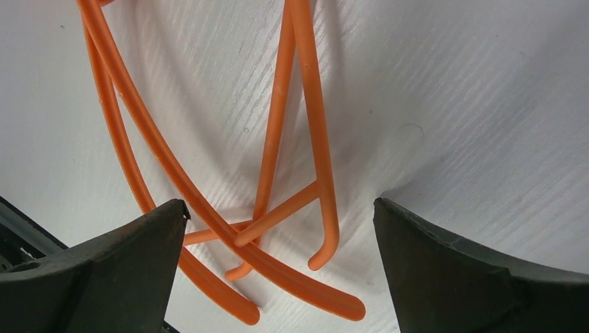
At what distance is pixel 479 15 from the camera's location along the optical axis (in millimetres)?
114

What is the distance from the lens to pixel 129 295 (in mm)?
93

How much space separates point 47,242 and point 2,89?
0.13 m

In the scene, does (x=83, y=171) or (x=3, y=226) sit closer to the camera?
(x=83, y=171)

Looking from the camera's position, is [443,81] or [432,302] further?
[443,81]

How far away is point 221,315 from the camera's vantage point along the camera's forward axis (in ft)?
0.75

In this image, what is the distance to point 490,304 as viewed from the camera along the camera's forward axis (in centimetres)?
6.8

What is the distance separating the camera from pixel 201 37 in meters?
0.15

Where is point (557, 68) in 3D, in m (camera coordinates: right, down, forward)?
(0.087, -0.033, 0.113)

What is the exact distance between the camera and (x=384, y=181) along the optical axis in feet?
0.49

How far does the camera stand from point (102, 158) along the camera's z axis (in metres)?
0.20

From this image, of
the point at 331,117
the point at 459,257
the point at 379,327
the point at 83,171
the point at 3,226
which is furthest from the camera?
the point at 3,226

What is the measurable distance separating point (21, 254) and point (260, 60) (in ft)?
0.98

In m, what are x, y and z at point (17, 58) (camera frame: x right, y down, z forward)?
(-0.169, -0.066, 0.194)

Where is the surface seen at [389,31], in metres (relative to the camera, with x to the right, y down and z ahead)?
(0.035, -0.050, 0.124)

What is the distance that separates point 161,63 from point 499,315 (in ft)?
0.54

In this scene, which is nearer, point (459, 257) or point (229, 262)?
point (459, 257)

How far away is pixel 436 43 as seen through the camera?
12.1 cm

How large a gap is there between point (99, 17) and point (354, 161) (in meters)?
0.12

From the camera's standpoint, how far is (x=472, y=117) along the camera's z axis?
5.00 inches

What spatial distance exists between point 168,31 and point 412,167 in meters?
0.13

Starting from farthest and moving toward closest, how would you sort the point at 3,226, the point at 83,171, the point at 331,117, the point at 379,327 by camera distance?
the point at 3,226, the point at 83,171, the point at 379,327, the point at 331,117

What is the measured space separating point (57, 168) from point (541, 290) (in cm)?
26.8
